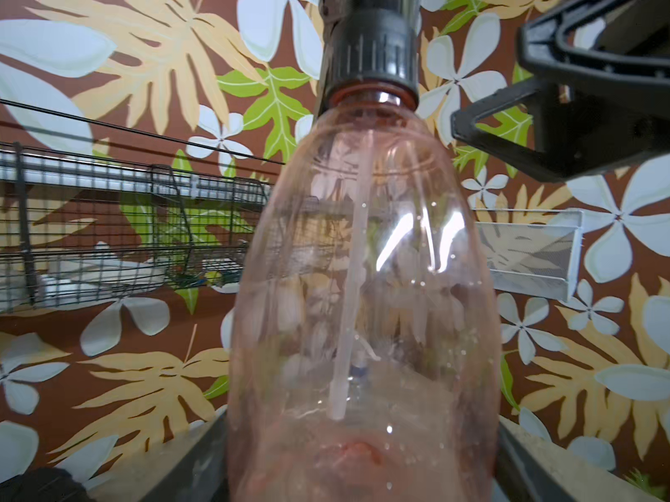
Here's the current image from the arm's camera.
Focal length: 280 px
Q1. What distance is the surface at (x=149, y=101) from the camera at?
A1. ~15.6 inches

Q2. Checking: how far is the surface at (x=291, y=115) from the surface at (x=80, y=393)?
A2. ~20.4 inches

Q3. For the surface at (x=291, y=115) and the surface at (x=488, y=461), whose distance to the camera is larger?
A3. The surface at (x=291, y=115)

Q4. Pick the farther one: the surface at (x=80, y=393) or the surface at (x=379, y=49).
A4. The surface at (x=80, y=393)

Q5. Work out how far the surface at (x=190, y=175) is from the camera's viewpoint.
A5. ~16.5 inches

